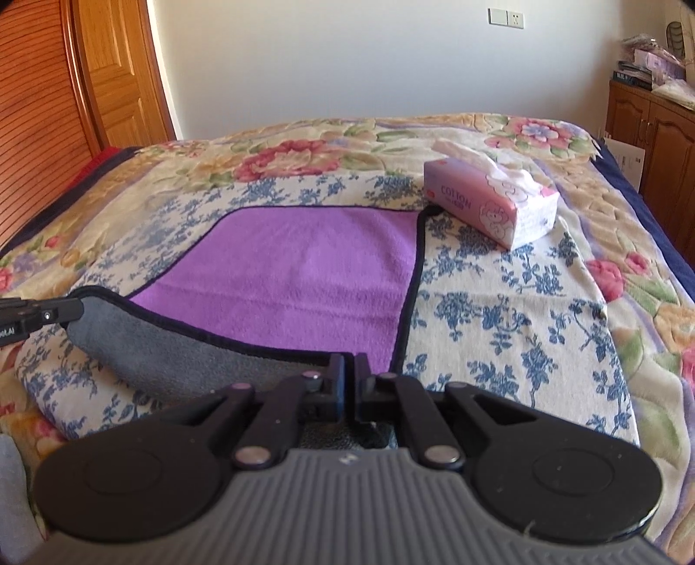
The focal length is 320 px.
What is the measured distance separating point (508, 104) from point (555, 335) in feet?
5.013

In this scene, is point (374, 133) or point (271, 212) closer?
point (271, 212)

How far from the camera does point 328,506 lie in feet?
0.141

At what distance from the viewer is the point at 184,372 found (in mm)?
182

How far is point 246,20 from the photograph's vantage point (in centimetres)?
120.8

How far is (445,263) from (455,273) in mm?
17

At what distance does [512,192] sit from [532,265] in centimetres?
7.9

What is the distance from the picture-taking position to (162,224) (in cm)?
47.9

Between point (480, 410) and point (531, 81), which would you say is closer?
point (480, 410)

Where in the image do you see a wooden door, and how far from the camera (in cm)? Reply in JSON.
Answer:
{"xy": [122, 70], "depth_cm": 114.2}

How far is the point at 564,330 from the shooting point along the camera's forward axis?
0.747ft

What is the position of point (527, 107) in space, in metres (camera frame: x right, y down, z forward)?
(0.892, -0.883, 1.244)

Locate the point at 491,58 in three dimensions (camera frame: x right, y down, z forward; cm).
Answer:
(67.9, -107.4, 113.9)

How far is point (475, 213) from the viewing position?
33.8 cm

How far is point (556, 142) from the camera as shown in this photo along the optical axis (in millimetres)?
631

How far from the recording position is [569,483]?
0.040 meters

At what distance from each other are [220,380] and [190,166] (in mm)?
789

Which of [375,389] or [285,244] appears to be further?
[285,244]

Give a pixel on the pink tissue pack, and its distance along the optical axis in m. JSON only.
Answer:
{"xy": [491, 204], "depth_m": 0.310}
